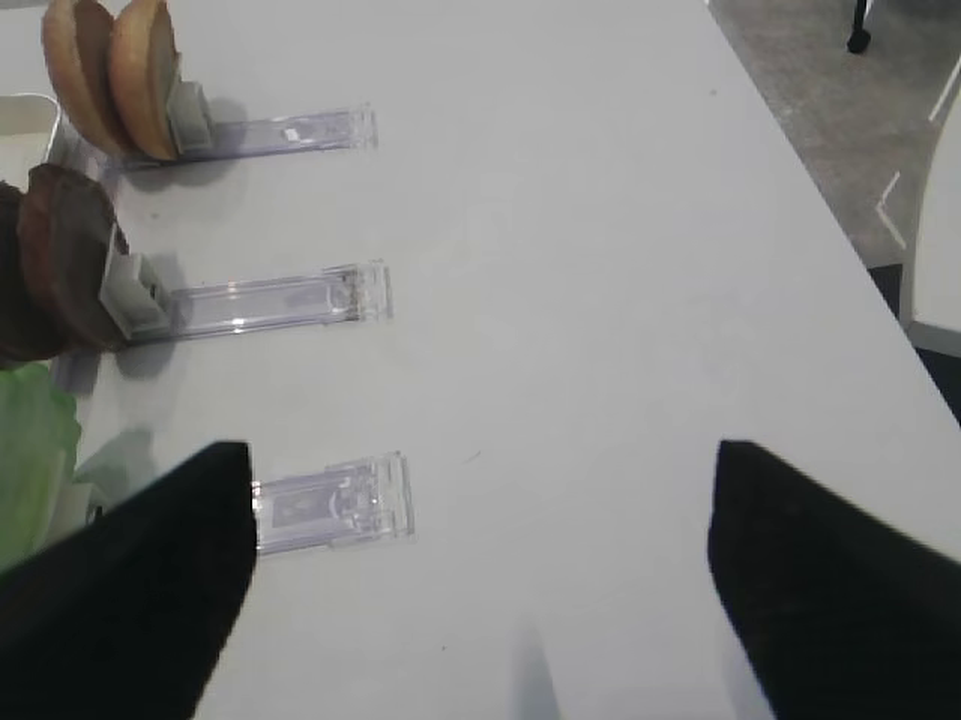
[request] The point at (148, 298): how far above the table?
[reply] It's 2.8 centimetres up.
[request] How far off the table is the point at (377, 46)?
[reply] It's 0.0 centimetres up.
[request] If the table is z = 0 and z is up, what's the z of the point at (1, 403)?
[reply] Its height is 8.1 centimetres.
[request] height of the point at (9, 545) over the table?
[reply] It's 6.2 centimetres up.
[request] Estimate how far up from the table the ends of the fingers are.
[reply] The tips are 20.3 centimetres up.
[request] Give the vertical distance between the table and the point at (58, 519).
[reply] Its height is 4.4 centimetres.
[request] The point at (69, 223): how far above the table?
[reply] Its height is 7.8 centimetres.
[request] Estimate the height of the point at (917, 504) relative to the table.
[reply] Its height is 0.0 centimetres.
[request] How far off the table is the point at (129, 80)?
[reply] Its height is 7.2 centimetres.
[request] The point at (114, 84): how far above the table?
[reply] Its height is 7.0 centimetres.
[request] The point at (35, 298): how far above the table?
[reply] It's 6.9 centimetres up.
